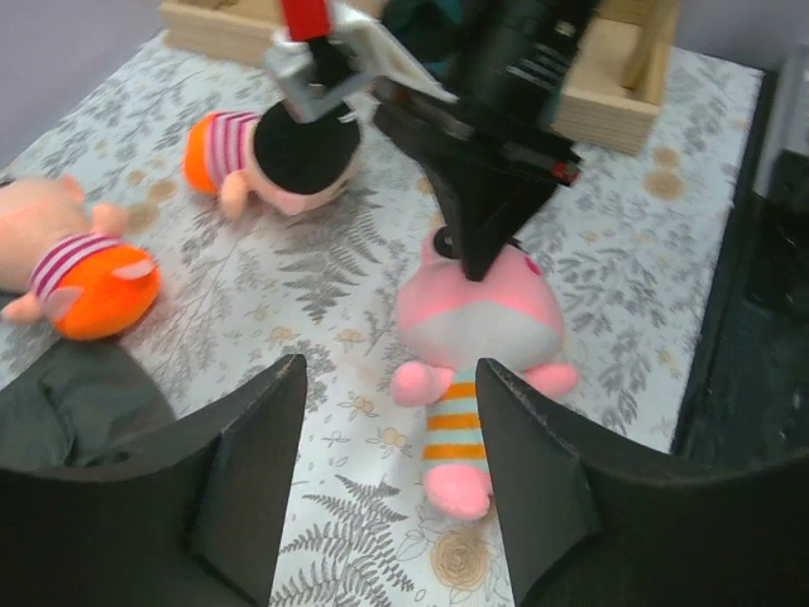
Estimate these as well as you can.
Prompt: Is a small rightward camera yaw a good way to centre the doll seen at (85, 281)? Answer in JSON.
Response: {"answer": "no"}

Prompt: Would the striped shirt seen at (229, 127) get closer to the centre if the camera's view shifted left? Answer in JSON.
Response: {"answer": "yes"}

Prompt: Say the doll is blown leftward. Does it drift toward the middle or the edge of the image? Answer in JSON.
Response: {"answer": "the edge"}

